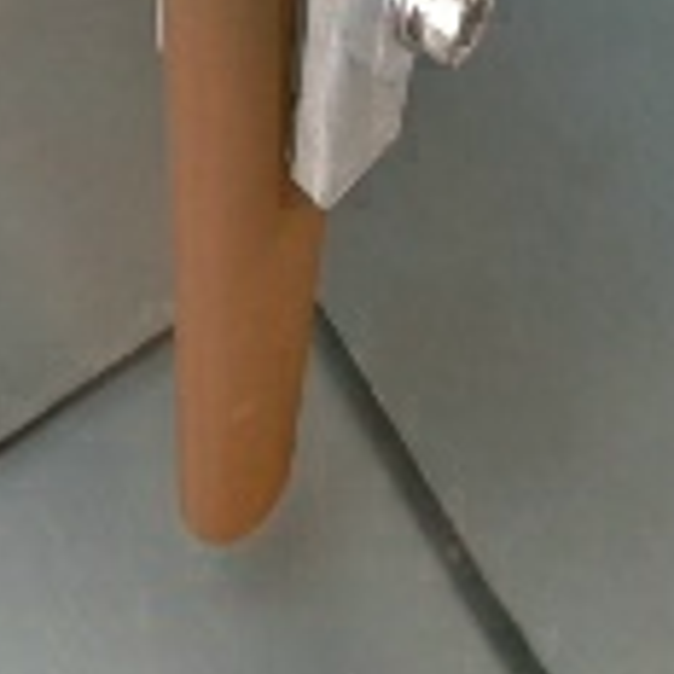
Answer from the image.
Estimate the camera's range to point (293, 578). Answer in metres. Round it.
Estimated at 0.29m.
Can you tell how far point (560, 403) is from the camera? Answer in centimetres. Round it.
About 28cm from the camera.
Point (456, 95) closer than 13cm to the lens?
Nope.
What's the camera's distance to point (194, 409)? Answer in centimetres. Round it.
Point (194, 409) sits about 20cm away.
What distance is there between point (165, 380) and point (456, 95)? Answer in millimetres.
Looks like 121mm.
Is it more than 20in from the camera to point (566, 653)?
Nope.
